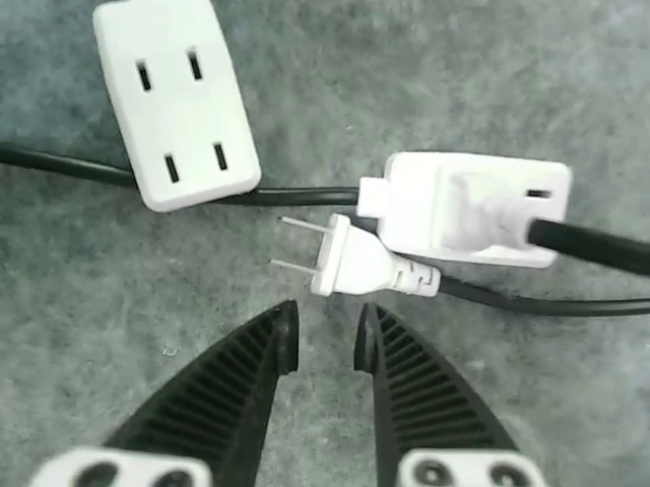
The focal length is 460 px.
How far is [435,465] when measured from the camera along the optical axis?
0.244 ft

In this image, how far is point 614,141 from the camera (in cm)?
14.5

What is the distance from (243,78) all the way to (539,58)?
8.8 centimetres

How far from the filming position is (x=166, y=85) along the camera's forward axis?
0.358 ft

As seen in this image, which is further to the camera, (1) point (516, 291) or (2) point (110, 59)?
(1) point (516, 291)

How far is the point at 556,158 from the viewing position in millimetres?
144

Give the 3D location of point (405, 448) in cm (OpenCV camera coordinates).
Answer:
(1.3, 3.7, 8.2)

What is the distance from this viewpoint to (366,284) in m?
0.127

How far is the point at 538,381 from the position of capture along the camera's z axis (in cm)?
15.8

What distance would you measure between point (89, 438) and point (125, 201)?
0.257 feet

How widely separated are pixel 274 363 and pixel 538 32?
0.121 metres

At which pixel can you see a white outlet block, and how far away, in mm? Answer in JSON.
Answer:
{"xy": [178, 96], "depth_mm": 110}

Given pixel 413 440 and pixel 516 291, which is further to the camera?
pixel 516 291

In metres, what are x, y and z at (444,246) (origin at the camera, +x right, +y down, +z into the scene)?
(0.029, 0.001, 0.120)

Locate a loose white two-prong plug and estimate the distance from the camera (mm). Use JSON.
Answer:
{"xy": [355, 268], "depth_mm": 127}

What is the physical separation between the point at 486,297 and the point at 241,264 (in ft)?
0.260

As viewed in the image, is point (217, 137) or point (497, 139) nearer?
point (217, 137)

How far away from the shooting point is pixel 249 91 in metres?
0.131

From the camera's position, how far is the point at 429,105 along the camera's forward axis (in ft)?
0.448
